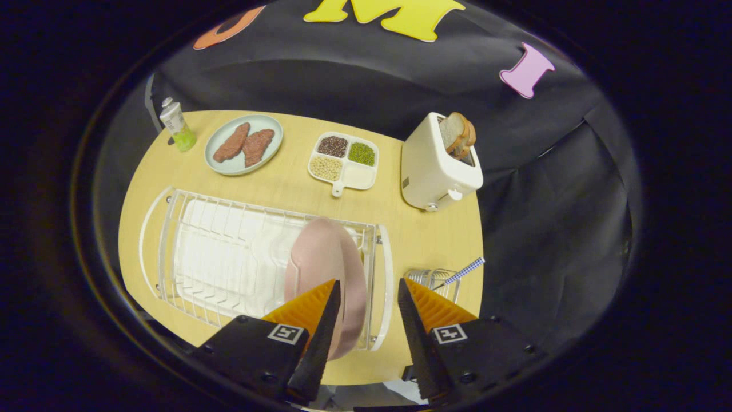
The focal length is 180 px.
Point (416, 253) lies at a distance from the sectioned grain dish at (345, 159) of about 30.4 centimeters.
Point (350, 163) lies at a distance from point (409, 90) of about 31.5 centimeters.
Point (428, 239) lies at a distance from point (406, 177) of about 17.9 centimeters.
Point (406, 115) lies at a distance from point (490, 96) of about 30.6 centimeters.
